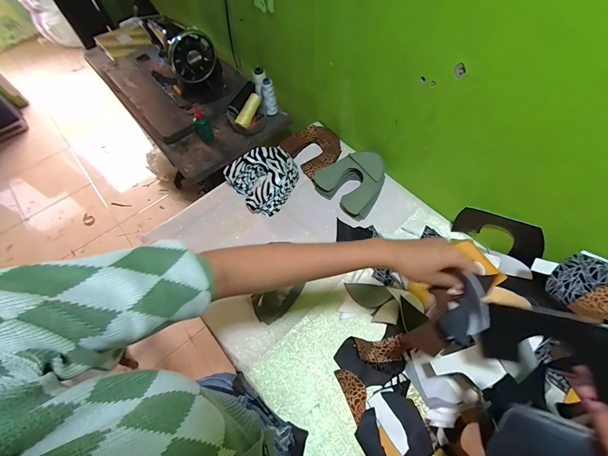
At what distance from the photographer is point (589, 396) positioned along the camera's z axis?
31.8 cm

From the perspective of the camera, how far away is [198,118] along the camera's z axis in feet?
2.80

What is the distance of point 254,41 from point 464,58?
73.0cm

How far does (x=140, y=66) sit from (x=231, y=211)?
730 mm

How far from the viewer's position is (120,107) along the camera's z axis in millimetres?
2074

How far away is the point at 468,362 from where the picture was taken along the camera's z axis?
495 millimetres

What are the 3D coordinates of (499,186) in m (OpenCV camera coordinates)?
(0.398, -0.085, 0.597)

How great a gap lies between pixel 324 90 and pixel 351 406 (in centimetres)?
77.4

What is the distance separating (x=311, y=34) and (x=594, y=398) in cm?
83.6

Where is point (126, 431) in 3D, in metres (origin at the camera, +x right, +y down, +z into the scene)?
(-0.111, 0.127, 0.183)

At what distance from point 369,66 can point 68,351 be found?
71.4cm

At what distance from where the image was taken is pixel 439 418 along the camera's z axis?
21.25 inches

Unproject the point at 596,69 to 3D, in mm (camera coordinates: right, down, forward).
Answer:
(437, -237, 438)

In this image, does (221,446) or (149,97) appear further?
(149,97)

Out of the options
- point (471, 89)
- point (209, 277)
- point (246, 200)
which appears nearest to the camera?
point (209, 277)

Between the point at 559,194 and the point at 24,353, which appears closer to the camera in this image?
the point at 24,353

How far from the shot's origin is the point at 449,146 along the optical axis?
61.8 centimetres

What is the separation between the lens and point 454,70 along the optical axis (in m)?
0.50

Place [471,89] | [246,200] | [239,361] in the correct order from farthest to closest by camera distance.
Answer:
[246,200] → [239,361] → [471,89]

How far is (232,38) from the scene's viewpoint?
95.9 cm

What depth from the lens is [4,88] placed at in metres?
1.91

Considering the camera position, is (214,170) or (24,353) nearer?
(24,353)

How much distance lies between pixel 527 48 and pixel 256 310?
65.5 cm
